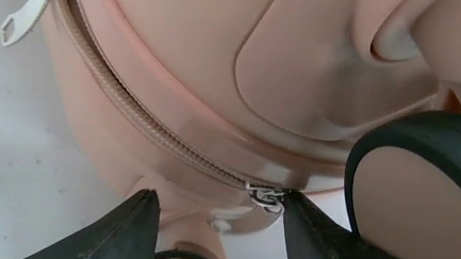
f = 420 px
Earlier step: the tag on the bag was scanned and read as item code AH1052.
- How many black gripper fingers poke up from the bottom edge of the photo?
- Two
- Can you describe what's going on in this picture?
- A pale pink bag or pouch with a long zipper lies on a light grey surface, seen from close above. Dark gripper fingers reach in from the bottom edge, near a shiny metal zipper slider. A dark, rounded object with a pinkish face is partly visible at the right.
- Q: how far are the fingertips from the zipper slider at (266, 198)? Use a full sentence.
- The zipper slider at (266, 198) sits 1.7 centimeters from the gripper's fingertips.
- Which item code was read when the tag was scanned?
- The item code read from the tag was AH1052.
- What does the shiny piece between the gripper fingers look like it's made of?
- It appears to be made of silver-coloured metal.
